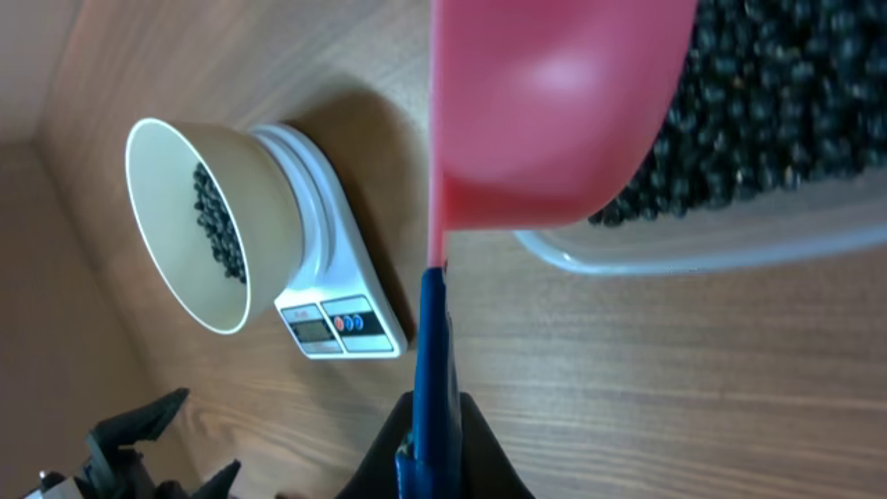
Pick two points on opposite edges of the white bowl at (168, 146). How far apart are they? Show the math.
True size ≈ 13.8 cm
Edges: (175, 124), (262, 311)
Size in the image = √((262 − 175)² + (311 − 124)²) = 206 px
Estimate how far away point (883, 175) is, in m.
0.14
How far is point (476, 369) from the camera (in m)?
0.34
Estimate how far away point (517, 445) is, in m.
0.35
